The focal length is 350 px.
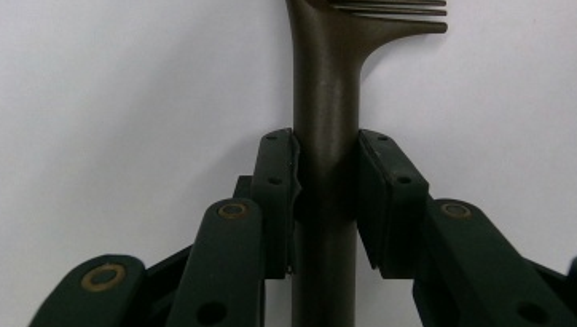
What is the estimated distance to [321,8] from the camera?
83 millimetres

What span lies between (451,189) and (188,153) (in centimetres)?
8.5

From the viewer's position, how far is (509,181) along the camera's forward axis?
0.11 metres

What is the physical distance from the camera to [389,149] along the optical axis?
83 mm

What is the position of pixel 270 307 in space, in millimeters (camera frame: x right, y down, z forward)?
(-6, 48, 116)

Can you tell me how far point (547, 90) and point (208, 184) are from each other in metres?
0.11

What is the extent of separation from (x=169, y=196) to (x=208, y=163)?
16 millimetres

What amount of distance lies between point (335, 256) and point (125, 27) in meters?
0.09

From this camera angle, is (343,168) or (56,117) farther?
(56,117)

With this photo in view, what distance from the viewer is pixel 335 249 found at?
0.09 meters

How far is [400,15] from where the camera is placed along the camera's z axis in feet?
0.29

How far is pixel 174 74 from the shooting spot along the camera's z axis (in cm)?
10.6

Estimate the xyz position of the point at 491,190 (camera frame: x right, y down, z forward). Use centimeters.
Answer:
(6.7, 0.9, 11.1)

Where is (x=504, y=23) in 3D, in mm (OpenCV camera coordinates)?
(68, -44, 105)

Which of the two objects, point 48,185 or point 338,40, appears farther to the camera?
point 48,185

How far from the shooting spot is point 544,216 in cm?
11.2

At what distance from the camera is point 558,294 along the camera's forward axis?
0.198 ft

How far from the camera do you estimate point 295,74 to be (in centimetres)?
8.9

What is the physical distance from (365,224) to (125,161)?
0.250 ft

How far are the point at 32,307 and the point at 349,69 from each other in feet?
0.41

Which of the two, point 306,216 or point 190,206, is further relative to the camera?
point 190,206
